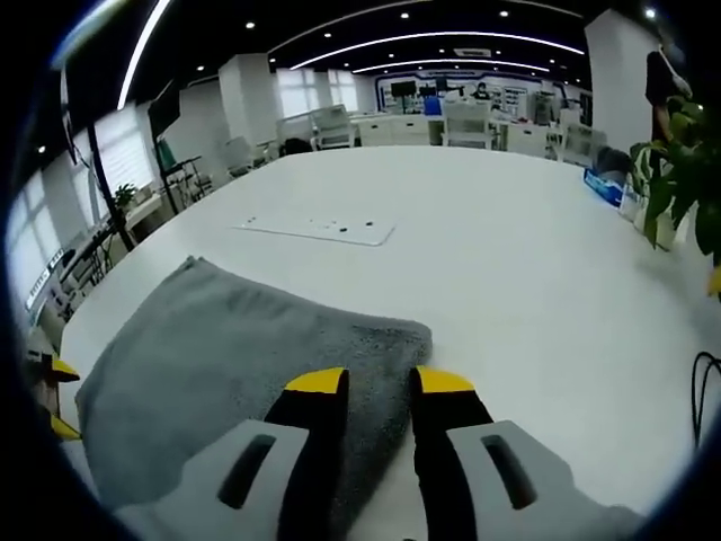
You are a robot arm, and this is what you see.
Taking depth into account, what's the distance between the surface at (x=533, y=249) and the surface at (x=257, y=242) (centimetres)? about 35.9 cm
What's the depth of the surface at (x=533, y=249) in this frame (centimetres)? about 22.5 cm
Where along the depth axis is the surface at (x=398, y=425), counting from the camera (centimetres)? about 10.8 cm
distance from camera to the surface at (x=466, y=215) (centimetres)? about 30.0 cm
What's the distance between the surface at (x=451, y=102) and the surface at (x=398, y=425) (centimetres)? about 315.7 cm
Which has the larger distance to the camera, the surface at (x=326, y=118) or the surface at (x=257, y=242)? the surface at (x=326, y=118)
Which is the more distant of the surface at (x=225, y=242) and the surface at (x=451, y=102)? the surface at (x=451, y=102)
